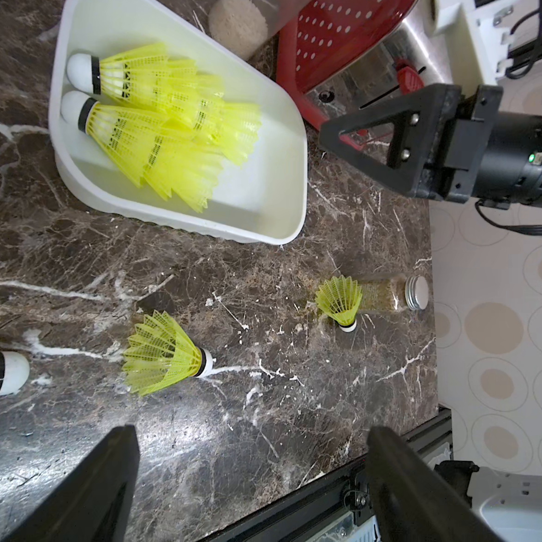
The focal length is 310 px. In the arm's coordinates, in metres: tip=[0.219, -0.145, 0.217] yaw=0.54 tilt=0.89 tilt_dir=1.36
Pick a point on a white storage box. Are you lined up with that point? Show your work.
White storage box: at (112, 20)
Where the gripper would land if it went straight down: (87, 359)
Error right in the picture ≈ -0.007 m (measured in the arm's xy plane; from this camera angle, the point appears right of the landing spot)
Error up in the picture ≈ 0.250 m
Picture right, in the arm's axes = (cos(yaw), sin(yaw)) = (cos(0.54), sin(0.54)) = (0.858, 0.514)
Picture up, in the arm's axes = (-sin(yaw), cos(yaw)) = (-0.514, 0.858)
Move = error right × picture right + error up × picture up = -0.007 × (0.858, 0.514) + 0.250 × (-0.514, 0.858) = (-0.135, 0.211) m
Target = tip + move = (0.219, -0.145) + (-0.135, 0.211) = (0.084, 0.066) m
Length of the move = √((-0.135)² + 0.211²) = 0.250 m
Lined up (within 0.02 m)? 0.250 ≥ 0.02, so no
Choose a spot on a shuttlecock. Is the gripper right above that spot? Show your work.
Shuttlecock: at (339, 293)
Where the gripper would land if it went straight down: (87, 359)
Error right in the picture ≈ 0.320 m
Error up in the picture ≈ 0.057 m
Picture right, in the arm's axes = (cos(yaw), sin(yaw)) = (cos(0.54), sin(0.54)) = (0.858, 0.514)
Picture up, in the arm's axes = (-sin(yaw), cos(yaw)) = (-0.514, 0.858)
Move = error right × picture right + error up × picture up = 0.320 × (0.858, 0.514) + 0.057 × (-0.514, 0.858) = (0.245, 0.213) m
Target = tip + move = (0.219, -0.145) + (0.245, 0.213) = (0.464, 0.068) m
Length of the move = √(0.245² + 0.213²) = 0.325 m
Lined up (within 0.02 m)? 0.325 ≥ 0.02, so no
